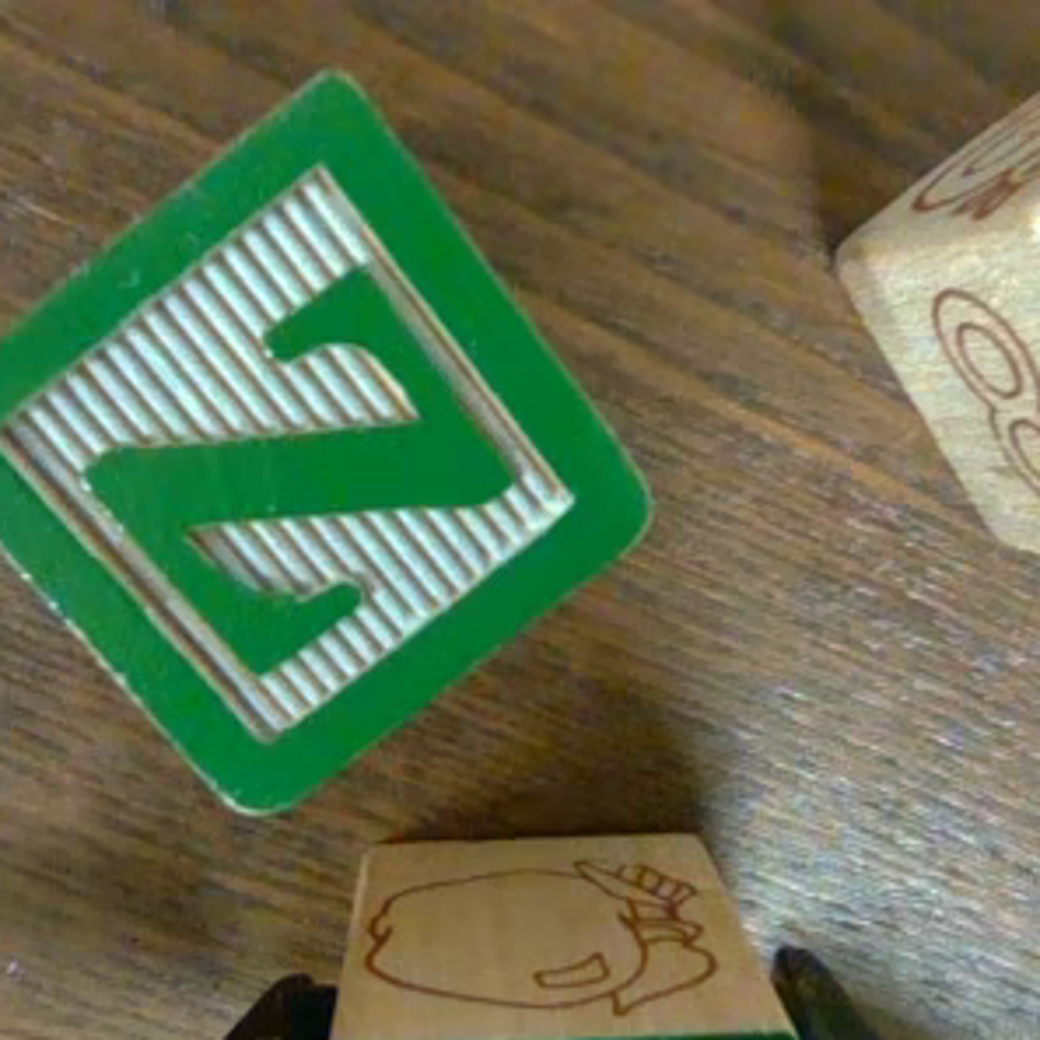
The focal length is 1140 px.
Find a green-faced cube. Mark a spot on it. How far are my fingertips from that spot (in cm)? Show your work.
Where the fingertips would meet: at (506, 1034), depth: about 9.5 cm
Green-faced cube: at (278, 453), depth: about 6.2 cm
Ahead = object depth - fingertip depth = 6.2 - 9.5 = -3.3 cm
Right of the fingertips: about -1.2 cm
Down from the fingertips: about -4.3 cm
Distance = sqrt(ahead^2 + right^2 + down^2) = sqrt((-3.3)^2 + (-1.2)^2 + (-4.3)^2) = 5.6 cm
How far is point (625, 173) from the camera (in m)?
0.089
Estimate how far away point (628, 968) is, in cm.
8.1
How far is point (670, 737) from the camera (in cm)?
10.0
